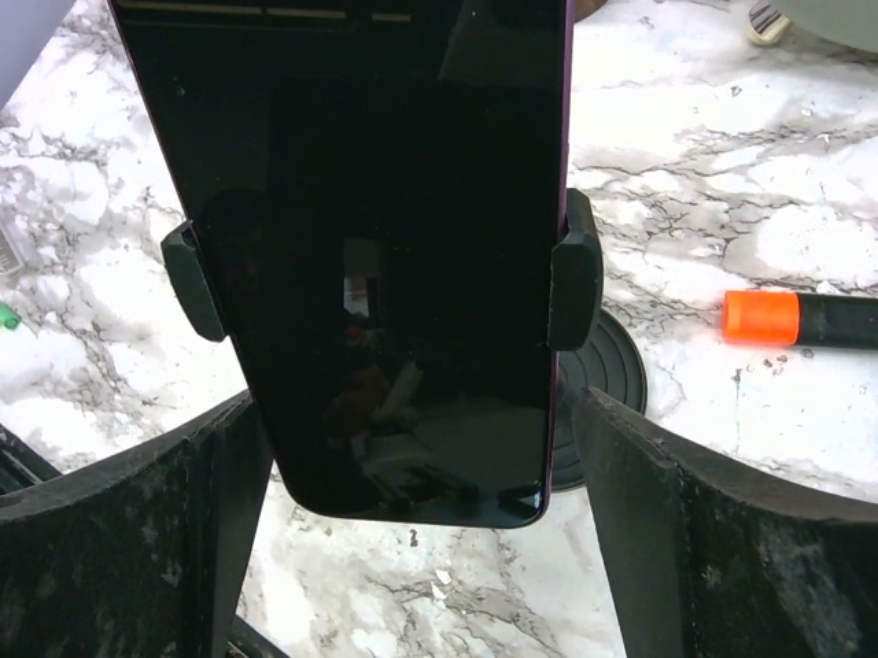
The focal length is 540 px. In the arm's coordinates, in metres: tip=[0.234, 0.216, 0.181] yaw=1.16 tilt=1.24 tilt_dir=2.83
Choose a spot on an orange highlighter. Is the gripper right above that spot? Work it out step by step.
Orange highlighter: at (757, 315)
Going straight down, the gripper lands at: (422, 403)
Gap right in the image ≈ 0.129 m
Gap up in the image ≈ 0.067 m
Image right, in the arm's axes = (cos(yaw), sin(yaw)) = (cos(1.16), sin(1.16)) = (0.399, 0.917)
Image up, in the arm's axes = (-sin(yaw), cos(yaw)) = (-0.917, 0.399)
Move = gap right × image right + gap up × image up = 0.129 × (0.399, 0.917) + 0.067 × (-0.917, 0.399) = (-0.010, 0.145) m
Goal = tip + move = (0.234, 0.216) + (-0.010, 0.145) = (0.224, 0.361) m
Length of the move = √((-0.010)² + 0.145²) = 0.145 m
Lined up (within 0.02 m)? 0.145 ≥ 0.02, so no
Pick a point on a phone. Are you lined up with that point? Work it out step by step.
Phone: at (366, 151)
Going straight down, the gripper lands at: (422, 403)
Gap right in the image ≈ 0.015 m (measured in the arm's xy plane; from this camera angle, the point appears left of the landing spot)
Gap up in the image ≈ 0.026 m
Image right, in the arm's axes = (cos(yaw), sin(yaw)) = (cos(1.16), sin(1.16)) = (0.399, 0.917)
Image up, in the arm's axes = (-sin(yaw), cos(yaw)) = (-0.917, 0.399)
Move = gap right × image right + gap up × image up = 0.015 × (0.399, 0.917) + 0.026 × (-0.917, 0.399) = (-0.018, 0.024) m
Goal = tip + move = (0.234, 0.216) + (-0.018, 0.024) = (0.216, 0.240) m
Length of the move = √((-0.018)² + 0.024²) = 0.030 m
Lined up (within 0.02 m)? 0.030 ≥ 0.02, so no
